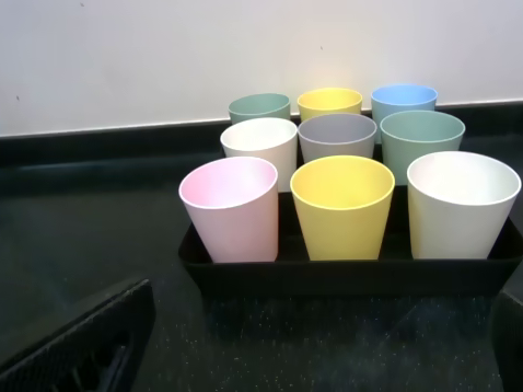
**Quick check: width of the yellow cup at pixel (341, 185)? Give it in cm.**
Approx. 6.9cm

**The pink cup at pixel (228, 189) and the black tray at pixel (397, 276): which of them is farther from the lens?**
The pink cup

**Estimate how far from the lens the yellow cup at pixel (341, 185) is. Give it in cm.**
Approx. 30.7cm

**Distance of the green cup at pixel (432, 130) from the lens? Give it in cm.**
Approx. 37.4cm

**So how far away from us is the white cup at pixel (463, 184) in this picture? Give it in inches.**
Approx. 11.4in

